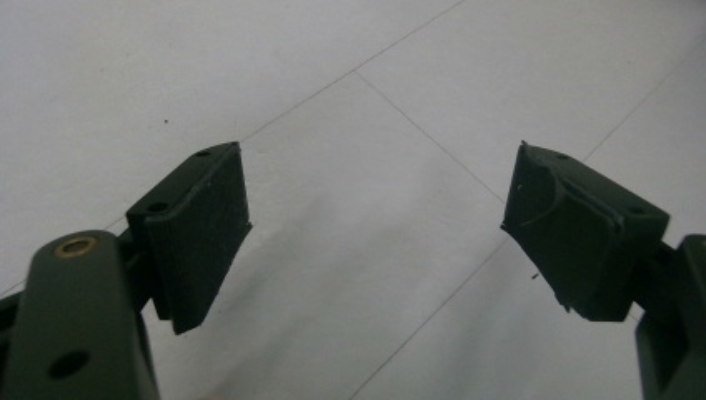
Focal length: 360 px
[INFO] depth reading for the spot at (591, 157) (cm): 14.1
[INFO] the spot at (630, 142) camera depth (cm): 14.5
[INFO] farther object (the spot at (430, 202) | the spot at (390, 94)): spot at (390, 94)
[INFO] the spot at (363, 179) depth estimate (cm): 13.2
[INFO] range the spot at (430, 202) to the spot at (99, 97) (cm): 13.7
